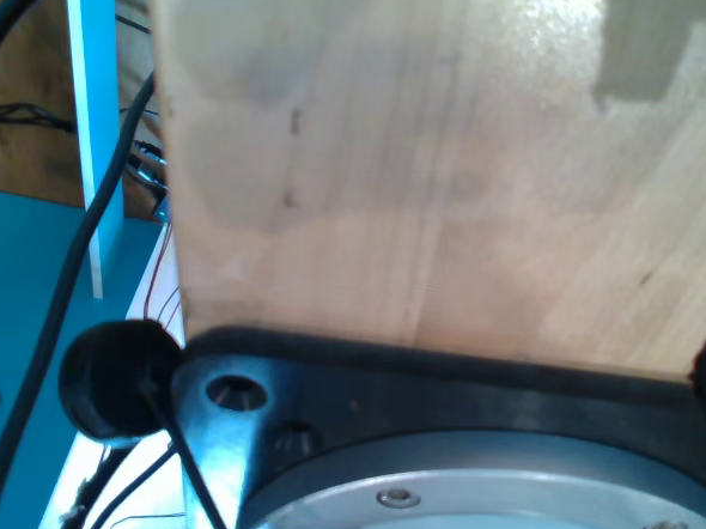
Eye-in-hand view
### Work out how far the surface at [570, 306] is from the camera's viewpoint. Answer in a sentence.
The camera is 12.6 cm from the surface at [570, 306].

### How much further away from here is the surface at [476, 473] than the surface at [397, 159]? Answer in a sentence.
My estimate is 2.7 cm.

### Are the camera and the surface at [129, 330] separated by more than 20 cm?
no

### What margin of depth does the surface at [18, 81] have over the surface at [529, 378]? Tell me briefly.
78.9 cm, approximately.

